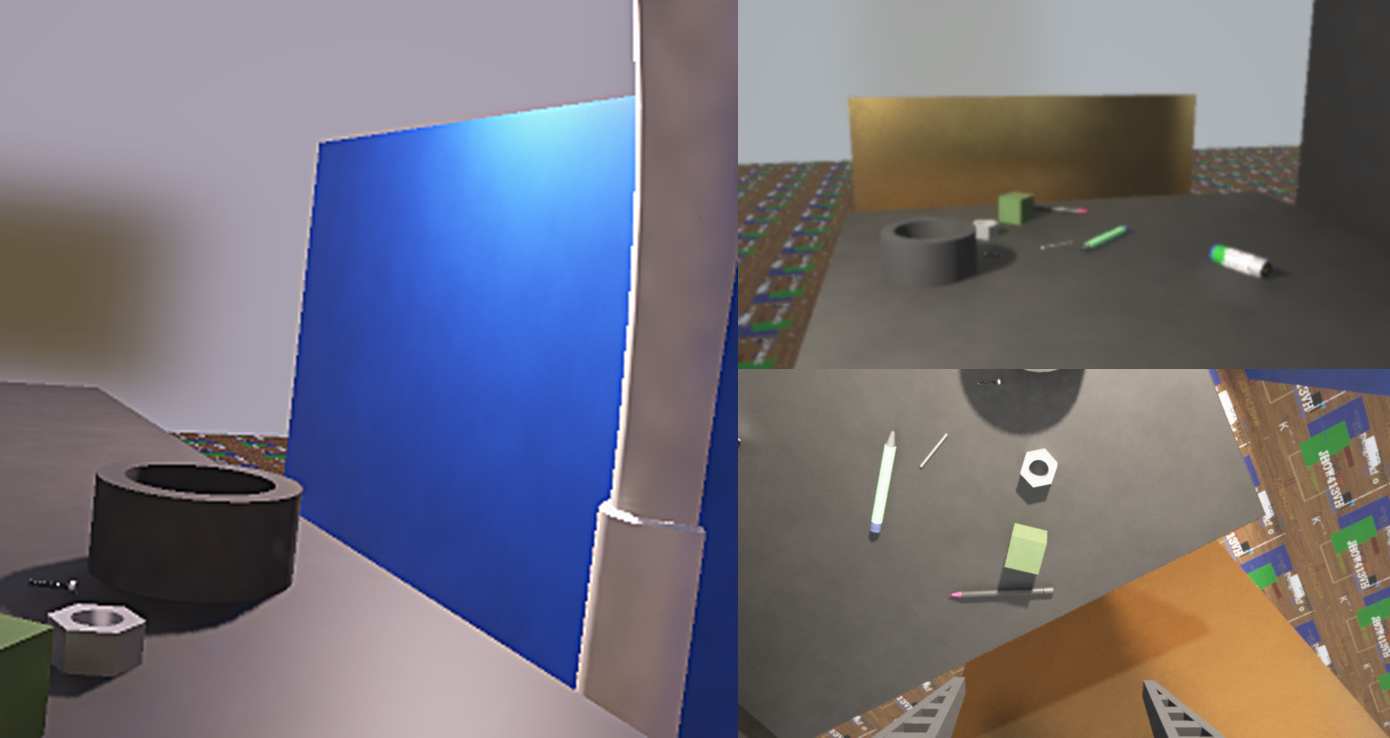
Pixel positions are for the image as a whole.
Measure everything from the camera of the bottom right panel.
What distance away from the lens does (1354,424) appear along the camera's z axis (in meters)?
1.05

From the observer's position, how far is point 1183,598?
0.90 m

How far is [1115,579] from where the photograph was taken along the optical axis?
1.653ft

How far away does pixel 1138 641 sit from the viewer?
2.826 feet

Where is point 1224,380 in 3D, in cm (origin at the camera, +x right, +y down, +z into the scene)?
(37.0, -39.9, 100.8)

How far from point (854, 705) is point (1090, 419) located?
0.47 meters

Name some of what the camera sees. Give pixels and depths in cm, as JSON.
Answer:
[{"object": "cube", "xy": [1026, 549], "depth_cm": 44.7}, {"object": "pen", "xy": [1004, 592], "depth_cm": 50.1}, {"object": "bolt", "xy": [990, 382], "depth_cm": 41.1}, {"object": "nut", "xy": [1036, 478], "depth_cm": 44.0}]

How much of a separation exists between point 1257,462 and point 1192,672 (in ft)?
2.04

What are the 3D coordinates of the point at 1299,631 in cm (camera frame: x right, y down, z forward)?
(70.0, 23.0, 129.7)

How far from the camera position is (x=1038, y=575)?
0.50 meters

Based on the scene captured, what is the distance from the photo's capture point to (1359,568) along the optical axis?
1214mm

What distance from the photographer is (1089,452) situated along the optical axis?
0.44 metres

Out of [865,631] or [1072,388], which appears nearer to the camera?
[1072,388]

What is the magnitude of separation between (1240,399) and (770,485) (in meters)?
0.96

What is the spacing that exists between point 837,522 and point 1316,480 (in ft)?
3.61

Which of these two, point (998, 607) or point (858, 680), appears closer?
point (998, 607)

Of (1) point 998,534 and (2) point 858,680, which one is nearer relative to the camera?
(1) point 998,534

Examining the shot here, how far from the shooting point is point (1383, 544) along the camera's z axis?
1.19 meters
